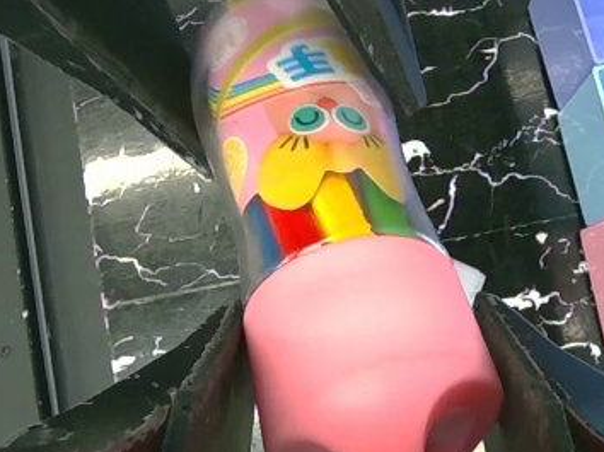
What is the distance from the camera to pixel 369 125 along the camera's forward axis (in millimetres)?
143

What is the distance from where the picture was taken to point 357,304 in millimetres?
109

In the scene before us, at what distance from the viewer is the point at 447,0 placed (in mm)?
406

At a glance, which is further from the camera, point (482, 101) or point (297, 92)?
point (482, 101)

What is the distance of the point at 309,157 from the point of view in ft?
0.439

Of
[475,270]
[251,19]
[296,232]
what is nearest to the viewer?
[296,232]

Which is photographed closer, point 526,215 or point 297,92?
point 297,92

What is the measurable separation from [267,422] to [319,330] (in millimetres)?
19

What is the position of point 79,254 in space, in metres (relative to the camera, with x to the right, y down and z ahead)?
(-0.128, 0.017, 0.405)

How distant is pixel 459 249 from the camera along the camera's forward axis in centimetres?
38.4

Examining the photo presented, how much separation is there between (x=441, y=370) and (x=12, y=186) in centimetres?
36.7

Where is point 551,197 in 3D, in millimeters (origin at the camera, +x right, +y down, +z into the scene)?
(148, -17, 383)

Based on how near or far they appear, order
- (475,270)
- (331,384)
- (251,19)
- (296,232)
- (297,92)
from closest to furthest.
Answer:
(331,384)
(296,232)
(297,92)
(251,19)
(475,270)

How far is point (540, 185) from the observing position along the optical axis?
1.263ft

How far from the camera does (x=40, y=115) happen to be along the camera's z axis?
1.375 ft

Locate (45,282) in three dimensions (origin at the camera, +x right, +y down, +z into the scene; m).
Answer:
(-0.147, 0.033, 0.404)

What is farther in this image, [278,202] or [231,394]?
[278,202]

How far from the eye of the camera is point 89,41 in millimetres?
154

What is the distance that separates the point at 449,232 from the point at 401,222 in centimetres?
27.1

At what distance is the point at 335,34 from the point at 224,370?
9.2 centimetres

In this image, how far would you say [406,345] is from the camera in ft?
0.339

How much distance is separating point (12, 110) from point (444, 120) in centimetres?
25.9

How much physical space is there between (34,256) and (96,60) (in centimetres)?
27.9
